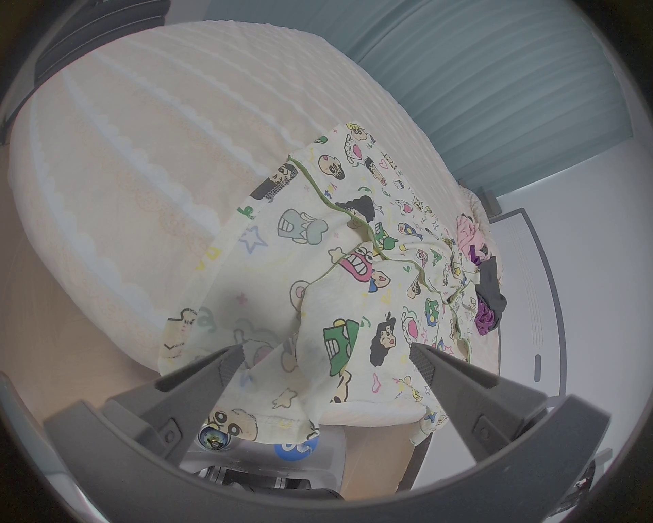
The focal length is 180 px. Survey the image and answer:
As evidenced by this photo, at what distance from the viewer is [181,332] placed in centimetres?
8.7

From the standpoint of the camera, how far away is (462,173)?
1.305 metres

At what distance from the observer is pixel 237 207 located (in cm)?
13.2

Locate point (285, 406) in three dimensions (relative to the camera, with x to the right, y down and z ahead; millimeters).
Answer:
(-31, 113, 112)

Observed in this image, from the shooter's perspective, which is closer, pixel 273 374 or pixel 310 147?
pixel 273 374

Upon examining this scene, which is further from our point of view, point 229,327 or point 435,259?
point 435,259

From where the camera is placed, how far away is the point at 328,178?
0.203 metres

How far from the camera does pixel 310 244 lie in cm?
15.9

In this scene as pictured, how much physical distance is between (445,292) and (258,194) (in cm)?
38.3

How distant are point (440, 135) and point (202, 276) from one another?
1.771 m

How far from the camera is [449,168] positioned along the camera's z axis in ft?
4.284

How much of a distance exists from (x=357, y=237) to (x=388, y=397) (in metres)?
0.186

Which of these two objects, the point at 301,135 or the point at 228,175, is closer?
the point at 228,175

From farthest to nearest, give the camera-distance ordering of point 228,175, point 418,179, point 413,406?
point 418,179 → point 413,406 → point 228,175

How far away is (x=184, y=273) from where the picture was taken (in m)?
0.099

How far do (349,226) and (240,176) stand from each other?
12.3 centimetres

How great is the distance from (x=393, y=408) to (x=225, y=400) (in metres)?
0.206

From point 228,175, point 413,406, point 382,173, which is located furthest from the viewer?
point 382,173

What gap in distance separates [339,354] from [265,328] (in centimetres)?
5.7

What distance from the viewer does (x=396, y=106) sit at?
0.705 metres

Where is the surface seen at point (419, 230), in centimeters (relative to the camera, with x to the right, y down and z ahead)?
(18.0, -5.9, 31.4)

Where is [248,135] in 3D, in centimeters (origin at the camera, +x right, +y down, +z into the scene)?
(-8.6, -13.9, 16.0)

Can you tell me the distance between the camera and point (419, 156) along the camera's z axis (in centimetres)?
56.4
